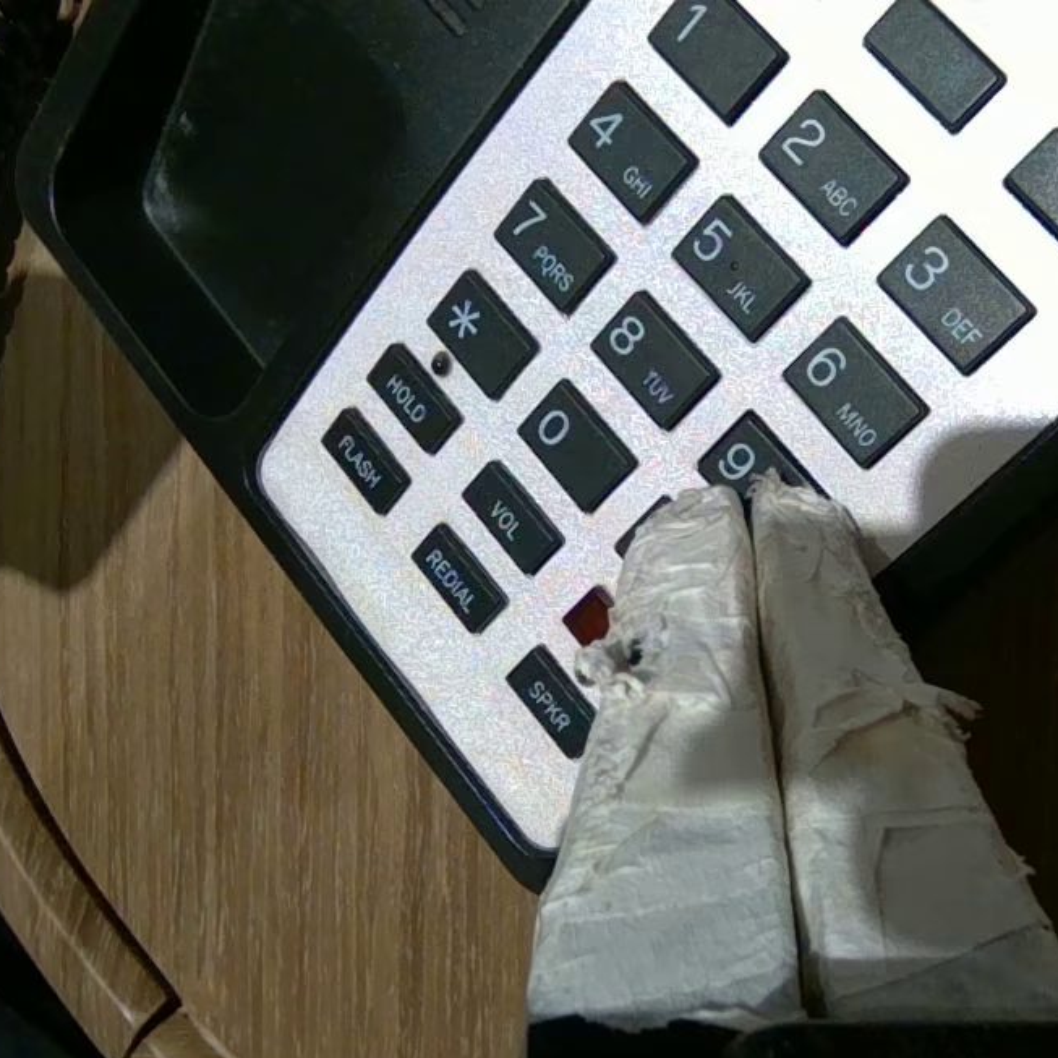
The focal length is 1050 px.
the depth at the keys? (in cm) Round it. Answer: 12 cm
